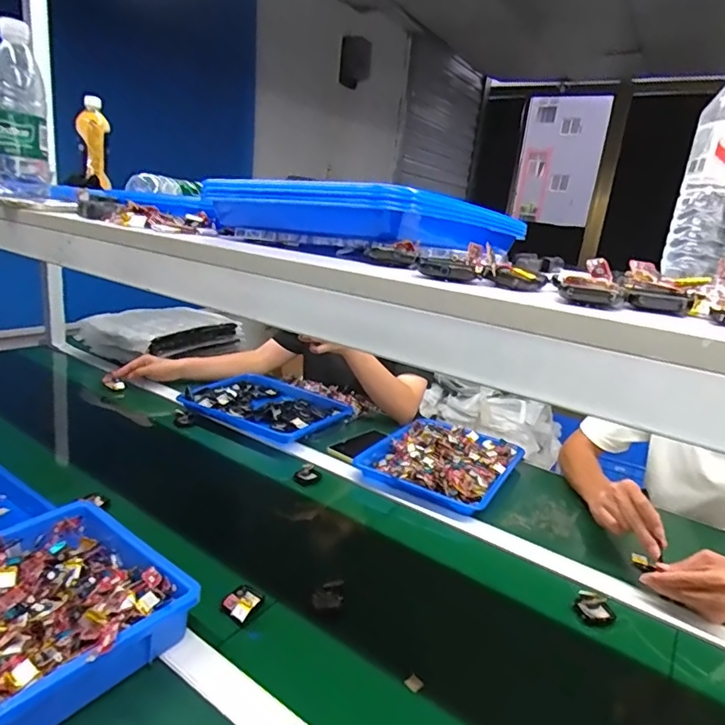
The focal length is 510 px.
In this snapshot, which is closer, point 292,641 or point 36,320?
point 292,641

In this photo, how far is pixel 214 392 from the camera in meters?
1.111

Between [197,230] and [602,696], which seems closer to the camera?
[197,230]

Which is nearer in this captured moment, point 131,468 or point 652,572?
point 652,572

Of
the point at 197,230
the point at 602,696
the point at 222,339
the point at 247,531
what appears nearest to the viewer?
the point at 197,230

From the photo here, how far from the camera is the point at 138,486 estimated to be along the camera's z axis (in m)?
1.481

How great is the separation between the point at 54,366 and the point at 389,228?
132.5 cm

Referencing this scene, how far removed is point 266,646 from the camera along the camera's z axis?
0.552 meters

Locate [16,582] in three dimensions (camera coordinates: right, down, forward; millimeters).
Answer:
(-367, 234, 547)

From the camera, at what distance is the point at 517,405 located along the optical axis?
1601 mm

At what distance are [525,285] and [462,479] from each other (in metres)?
0.578

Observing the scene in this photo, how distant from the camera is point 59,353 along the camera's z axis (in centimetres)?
139.3

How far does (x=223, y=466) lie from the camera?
1511 millimetres

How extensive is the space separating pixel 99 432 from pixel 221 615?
0.992m

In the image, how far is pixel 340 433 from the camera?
3.433ft

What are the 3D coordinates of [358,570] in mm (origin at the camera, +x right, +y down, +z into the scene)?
(-11, 511, 1266)

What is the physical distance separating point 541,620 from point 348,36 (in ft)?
8.552

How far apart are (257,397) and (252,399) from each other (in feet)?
0.055

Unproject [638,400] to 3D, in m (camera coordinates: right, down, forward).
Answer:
(0.146, 0.020, 0.272)

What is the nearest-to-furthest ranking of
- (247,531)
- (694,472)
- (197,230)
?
(197,230) → (694,472) → (247,531)

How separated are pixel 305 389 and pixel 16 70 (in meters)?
0.769

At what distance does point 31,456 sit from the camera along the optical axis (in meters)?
1.369

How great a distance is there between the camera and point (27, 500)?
739 mm
